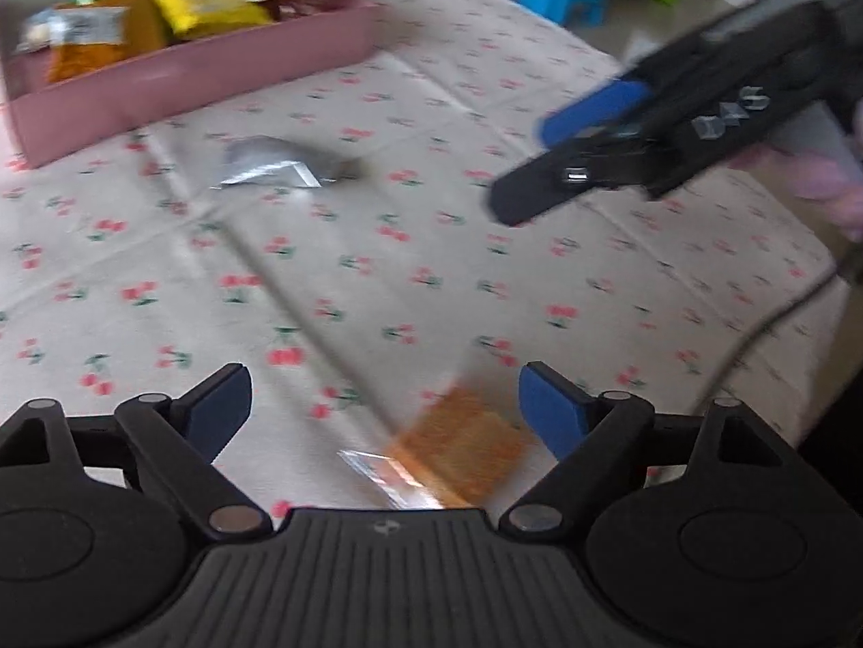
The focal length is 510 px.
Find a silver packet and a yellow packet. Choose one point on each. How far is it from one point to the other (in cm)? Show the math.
Silver packet: at (258, 158), depth: about 24.7 cm
Yellow packet: at (201, 7), depth: about 27.2 cm
Gap across the image: about 11.4 cm
Depth gap = 27.2 - 24.7 = 2.5 cm
Total distance = sqrt(gap across the image^2 + depth gap^2) = sqrt(11.4^2 + 2.5^2) = 11.7 cm
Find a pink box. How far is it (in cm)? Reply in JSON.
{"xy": [53, 121], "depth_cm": 22.2}
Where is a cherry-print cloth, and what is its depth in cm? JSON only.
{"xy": [95, 278], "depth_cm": 19.6}
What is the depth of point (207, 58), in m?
0.267
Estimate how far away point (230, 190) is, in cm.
24.5
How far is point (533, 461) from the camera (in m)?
0.176
